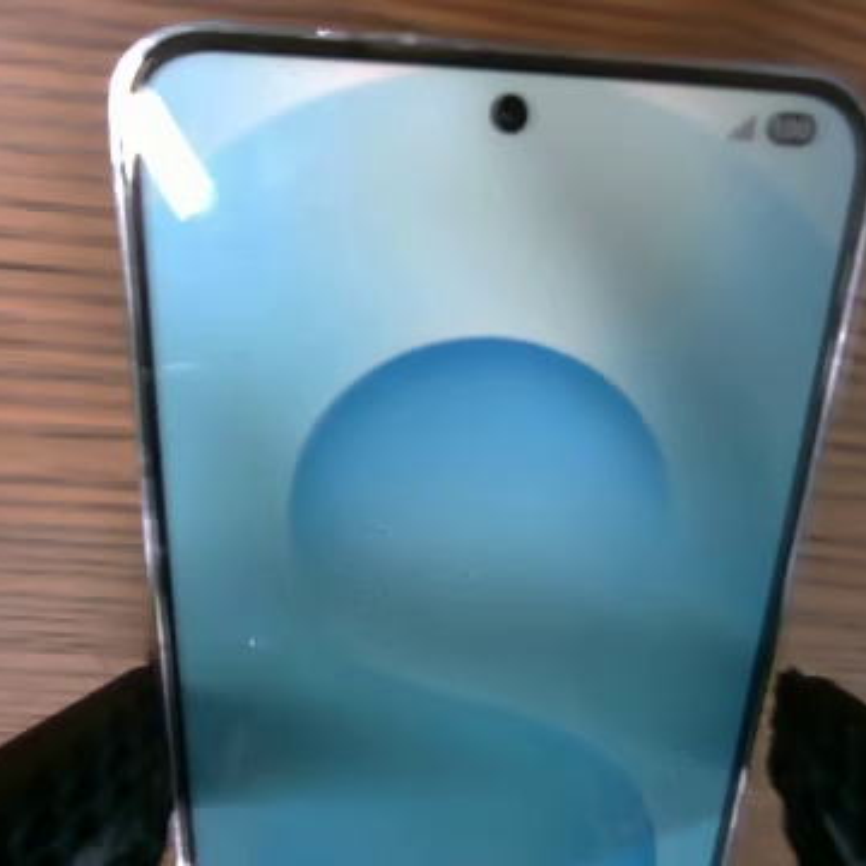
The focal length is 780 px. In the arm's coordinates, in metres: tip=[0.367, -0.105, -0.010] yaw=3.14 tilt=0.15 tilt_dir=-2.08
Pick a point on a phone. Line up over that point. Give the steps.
Phone: at (491, 253)
Where the gripper would land: (481, 709)
Gap right in the image ≈ 0.001 m
Gap up in the image ≈ 0.055 m
Image right, in the arm's axes = (cos(yaw), sin(yaw)) = (cos(3.14), sin(3.14)) = (-1.000, 0.002)
Image up, in the arm's axes = (-sin(yaw), cos(yaw)) = (-0.002, -1.000)
Move = gap right × image right + gap up × image up = 0.001 × (-1.000, 0.002) + 0.055 × (-0.002, -1.000) = (-0.001, -0.055) m
New position = tip + move = (0.367, -0.105) + (-0.001, -0.055) = (0.366, -0.160) m
Length of the move = √((-0.001)² + (-0.055)²) = 0.055 m
Already lined up (within 0.02 m)? 0.055 ≥ 0.02, so no
